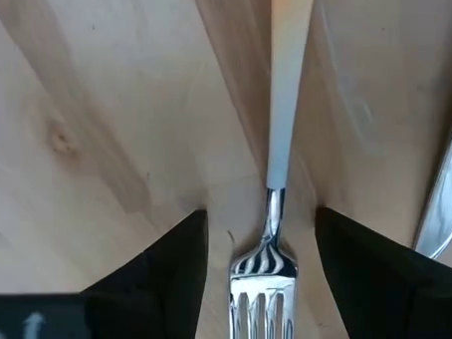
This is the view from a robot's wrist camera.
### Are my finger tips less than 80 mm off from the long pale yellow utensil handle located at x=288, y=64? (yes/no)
Yes.

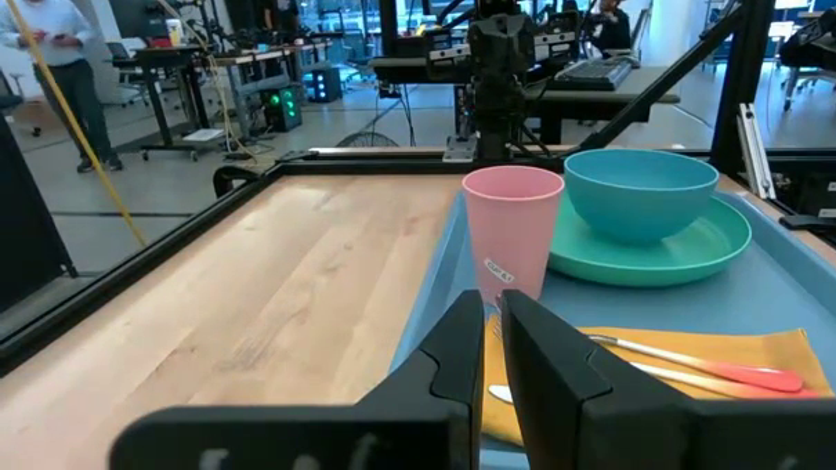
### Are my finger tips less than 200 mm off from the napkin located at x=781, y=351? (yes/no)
No.

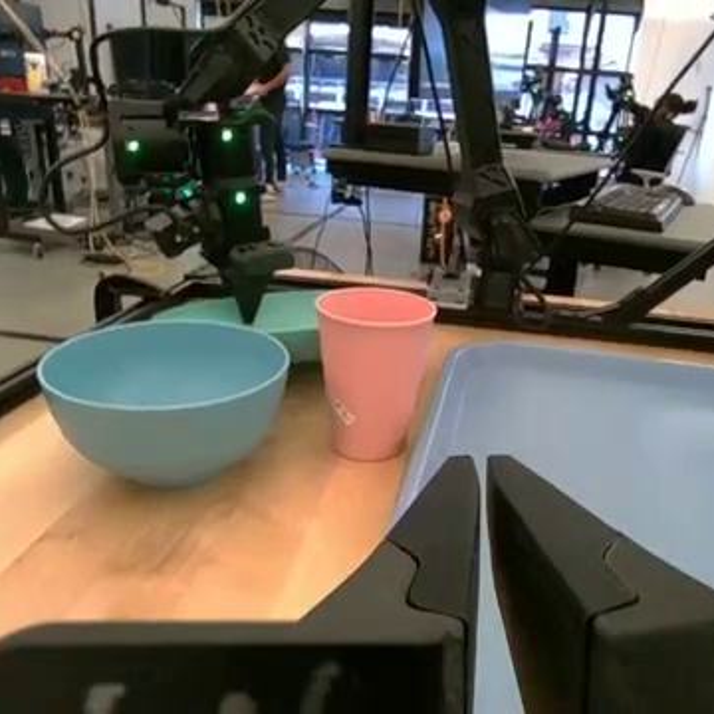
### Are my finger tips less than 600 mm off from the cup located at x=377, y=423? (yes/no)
Yes.

